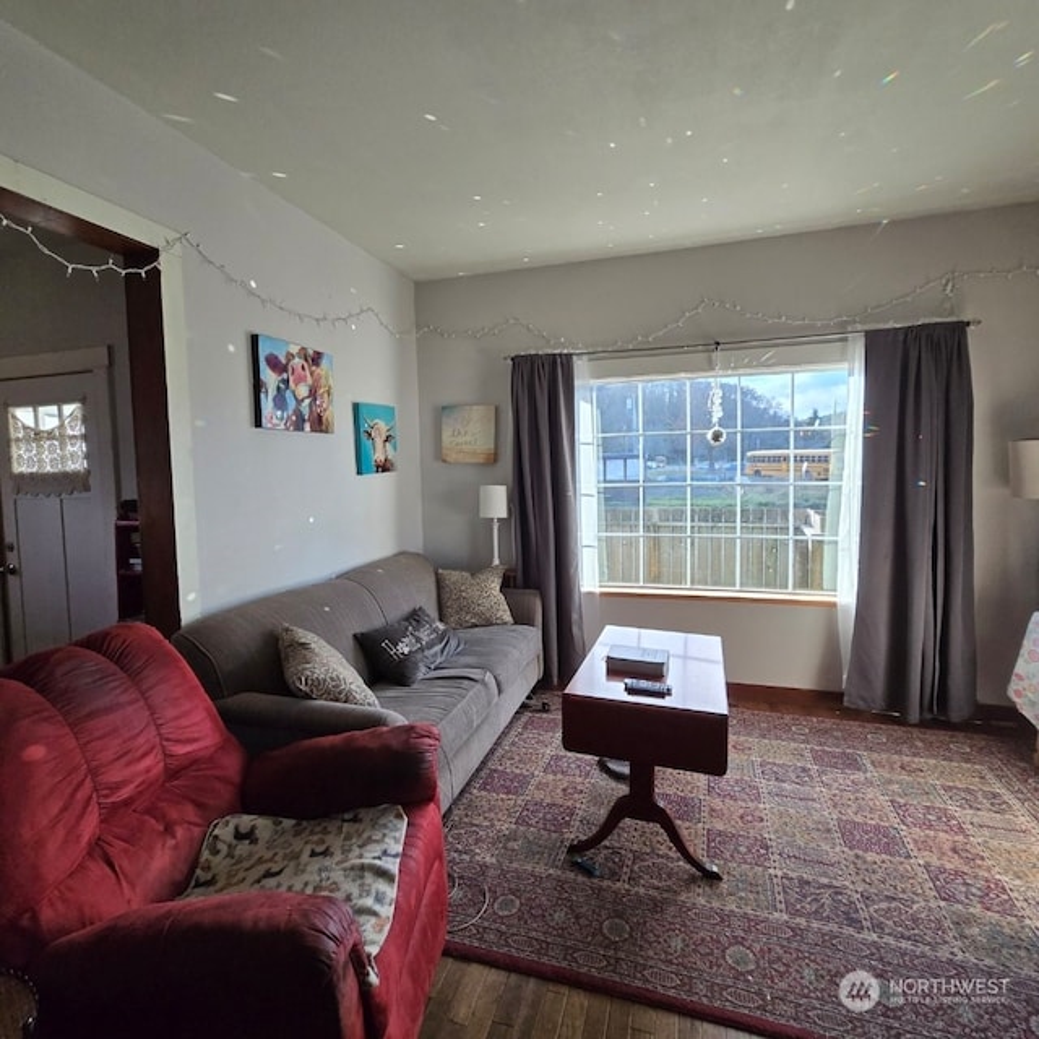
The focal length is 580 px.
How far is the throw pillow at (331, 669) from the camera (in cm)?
206.8
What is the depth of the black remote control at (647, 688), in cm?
208.4
